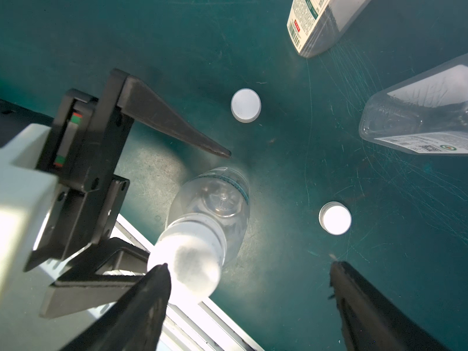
Q: Measured perpendicular to the gripper's pointing axis, is the large white cap @ x=189, y=247 at most 5 cm away?
[1] No
[2] Yes
A: [2] Yes
Q: Judging by the photo, are the gripper fingertips left of the slim bottle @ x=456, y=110 or right of it?
[1] right
[2] left
A: [2] left
Q: To widen the gap from the slim bottle, which vertical direction should the gripper move in the picture?
[1] down
[2] up
A: [1] down
